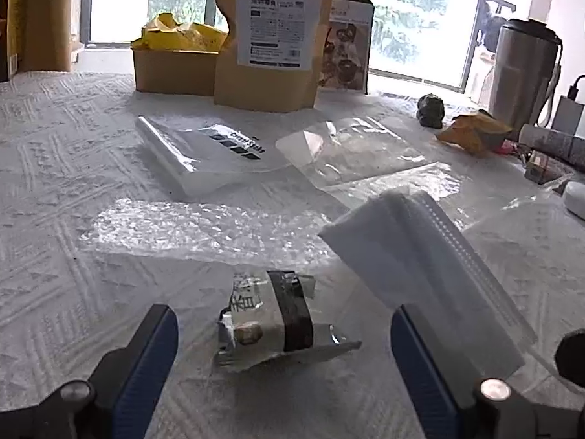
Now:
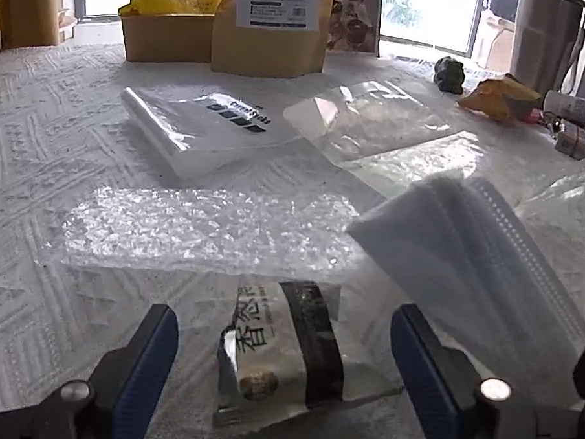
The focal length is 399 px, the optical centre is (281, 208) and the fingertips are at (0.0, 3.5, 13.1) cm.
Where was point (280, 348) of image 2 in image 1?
[264, 309]
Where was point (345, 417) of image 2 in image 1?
[315, 373]
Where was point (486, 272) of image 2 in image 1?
[430, 268]
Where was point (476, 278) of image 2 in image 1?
[421, 273]
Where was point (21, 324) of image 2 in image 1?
[56, 301]
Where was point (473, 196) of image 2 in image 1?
[416, 207]
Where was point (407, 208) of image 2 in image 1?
[364, 216]
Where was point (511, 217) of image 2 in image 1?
[447, 222]
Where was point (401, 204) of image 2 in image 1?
[359, 213]
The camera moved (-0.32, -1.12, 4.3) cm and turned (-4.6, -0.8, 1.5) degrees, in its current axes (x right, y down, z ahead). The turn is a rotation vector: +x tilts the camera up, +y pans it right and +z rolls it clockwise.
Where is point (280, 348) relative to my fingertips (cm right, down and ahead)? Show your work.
Match in image 1: (264, 309)
Lens distortion: small
Without the rotation = (264, 309) rotated by (4.6, 0.8, -1.5) degrees = (272, 276)
Parallax in y = 276 − 348 = -72 px
Pixels from centre = 276 − 208 = 68 px
Depth = (focal length × move down − pixels from centre × move ahead) ÷ parallax = (399 × (-1.12) − 68 × 4.3) ÷ (-72) = (-446.88 − 292.4) ÷ (-72) = -739.28 ÷ (-72) = 10.3 cm
Right of the camera ≈ 0.0 cm
Down from the camera ≈ 3.8 cm
Offset = (right, down, depth) − fingertips = (0.0, 3.8, 10.3) − (0.0, 3.5, 13.1) = (0.0, 0.3, -2.8) cm
Between the fingers? maybe
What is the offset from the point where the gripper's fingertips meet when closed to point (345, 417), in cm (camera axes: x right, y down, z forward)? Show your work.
Match in image 1: (315, 373)
Lens distortion: too large to triangulate
Estimated depth ≈ 11.3 cm
Right of the camera ≈ 2.0 cm
Down from the camera ≈ 6.6 cm
Offset = (right, down, depth) − fingertips = (2.0, 6.6, 11.3) − (0.0, 3.5, 13.1) = (2.0, 3.1, -1.8) cm
Between the fingers? no
